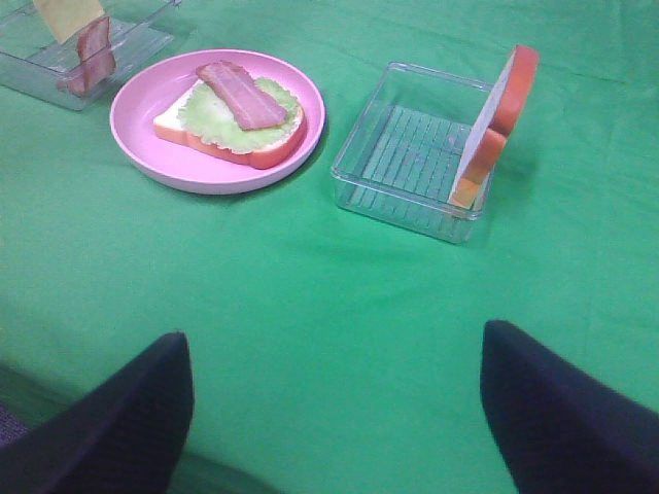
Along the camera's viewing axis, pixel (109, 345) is 15in out.
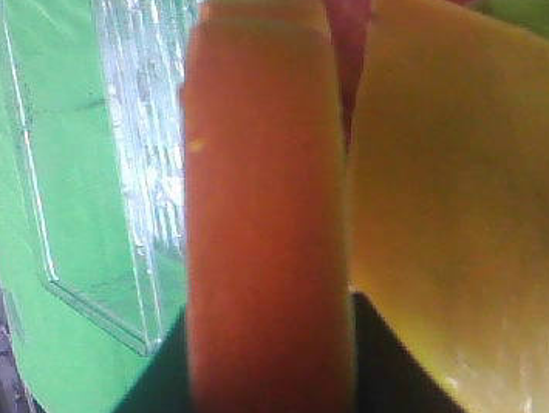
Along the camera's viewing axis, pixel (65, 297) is 14in out.
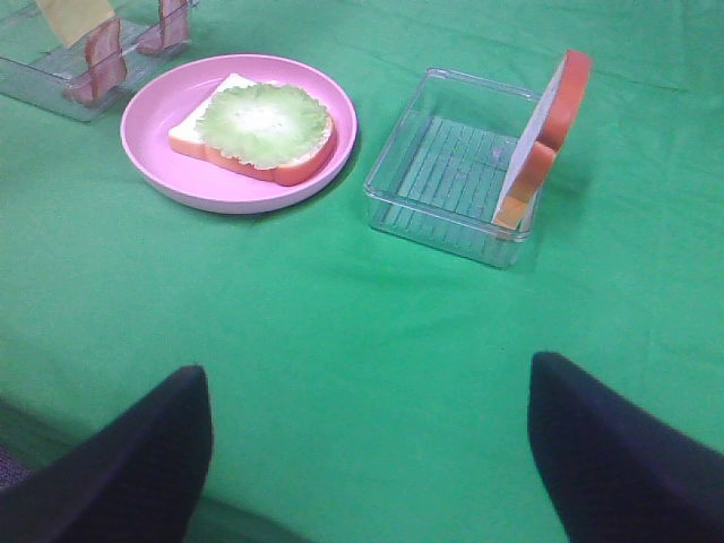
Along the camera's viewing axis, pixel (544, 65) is 26in out.
